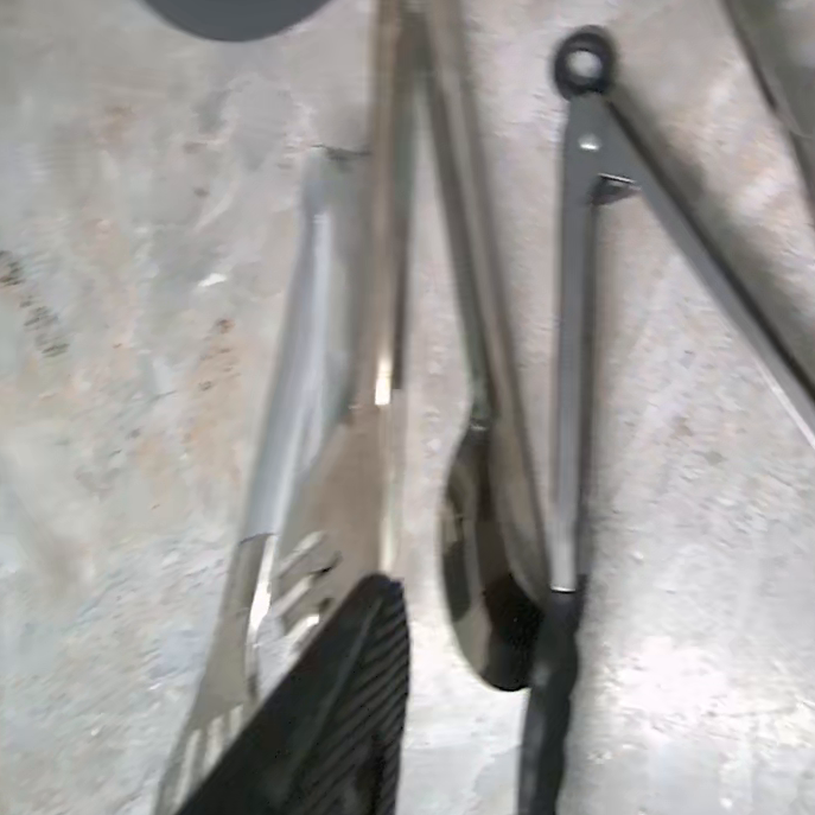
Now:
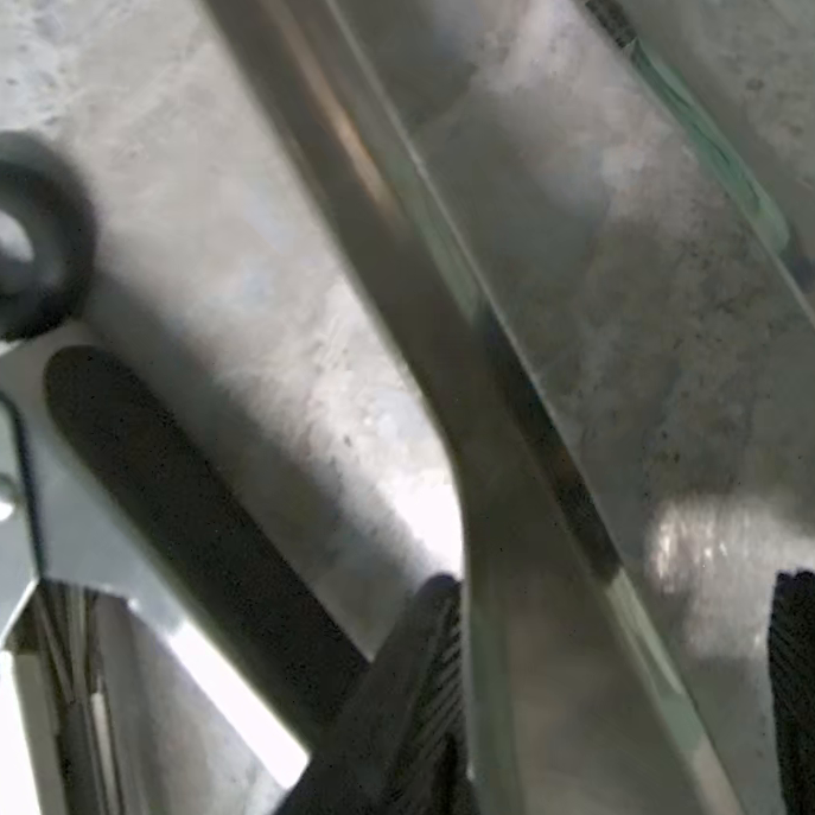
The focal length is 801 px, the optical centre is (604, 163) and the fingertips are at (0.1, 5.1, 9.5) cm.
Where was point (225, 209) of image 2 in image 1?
[671, 56]
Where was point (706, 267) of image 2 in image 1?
out of view
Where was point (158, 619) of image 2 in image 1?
[643, 191]
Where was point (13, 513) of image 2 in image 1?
[593, 147]
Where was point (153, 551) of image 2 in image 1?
[645, 164]
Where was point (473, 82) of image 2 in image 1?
[778, 5]
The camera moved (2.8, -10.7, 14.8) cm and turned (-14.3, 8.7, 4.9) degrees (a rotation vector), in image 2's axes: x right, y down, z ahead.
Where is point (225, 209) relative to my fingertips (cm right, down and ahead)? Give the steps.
In image 1: (671, 56)
Lens distortion: small
Corrected for the turn = (671, 56) rotated by (14.3, -8.7, -4.9) degrees = (530, -160)
Parallax in y = -160 − 209 = -369 px
Pixels from centre = -160 − 163 = -323 px
Depth = (focal length × move down − pixels from centre × move ahead) ÷ parallax = (801 × (-10.7) − (-323) × 14.8) ÷ (-369) = (-8570.7 − (-4780.4)) ÷ (-369) = -3790.3 ÷ (-369) = 10.3 cm
Right of the camera = (x − centre x) × depth ÷ focal length = (225 − 604) × 10.3 ÷ 801 = -4.9 cm
Down from the camera = (y − centre y) × depth ÷ focal length = (209 − 163) × 10.3 ÷ 801 = 0.6 cm
Offset = (right, down, depth) − fingertips = (-4.9, 0.6, 10.3) − (0.1, 5.1, 9.5) = (-5.0, -4.5, 0.8) cm
Between the fingers? no
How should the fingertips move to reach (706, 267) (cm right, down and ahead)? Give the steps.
In image 1: out of view, so can't triangulate
Depth by eye ≈ 10.2 cm
Right of the camera = (x − centre x) × depth ÷ focal length = (706 − 604) × 10.2 ÷ 801 = 1.3 cm
Down from the camera = (y − centre y) × depth ÷ focal length = (267 − 163) × 10.2 ÷ 801 = 1.3 cm
Offset = (right, down, depth) − fingertips = (1.3, 1.3, 10.2) − (0.1, 5.1, 9.5) = (1.2, -3.8, 0.7) cm
Between the fingers? no
